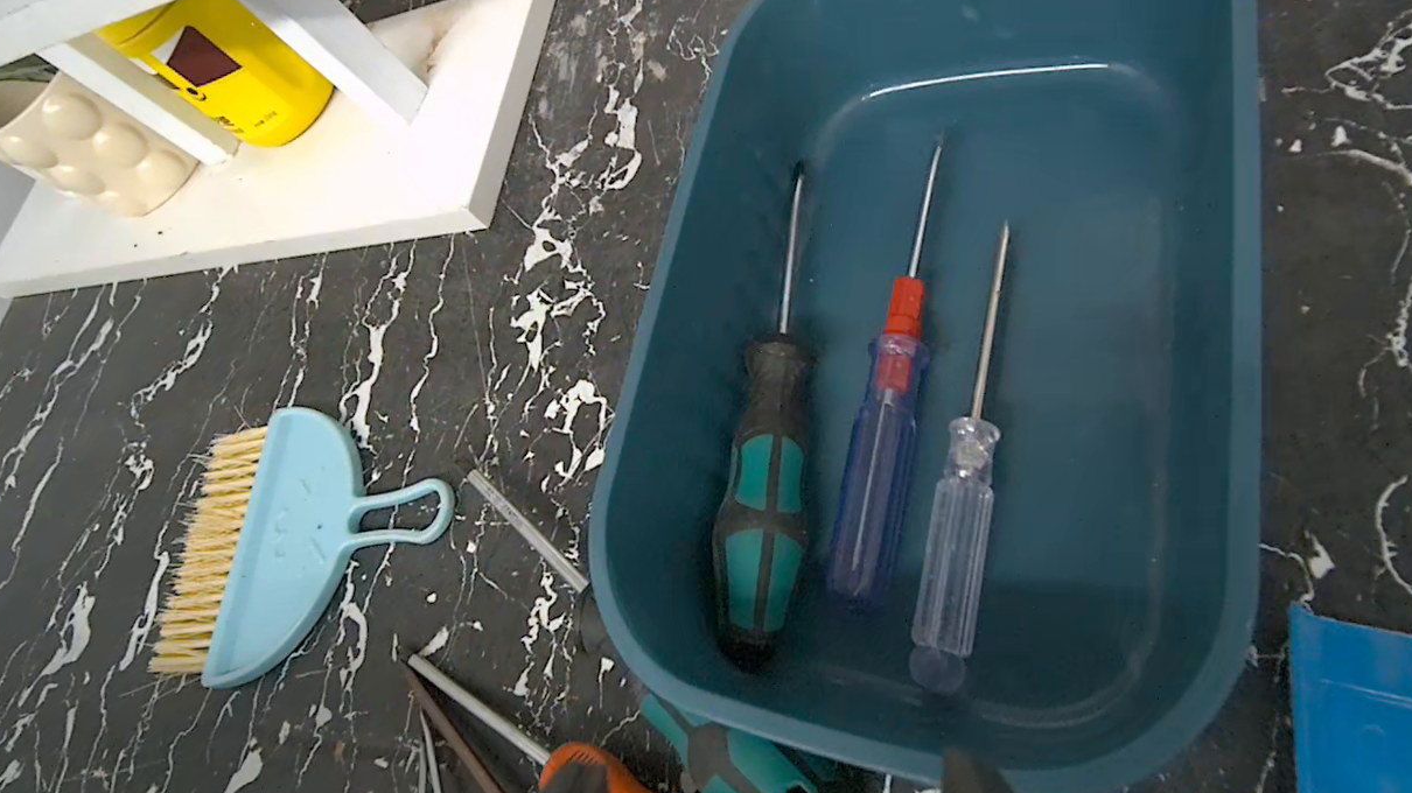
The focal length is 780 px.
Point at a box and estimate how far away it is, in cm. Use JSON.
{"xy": [1119, 43], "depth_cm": 28.1}
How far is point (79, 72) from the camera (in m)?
0.45
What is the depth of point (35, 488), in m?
0.48
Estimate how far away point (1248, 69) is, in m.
0.20
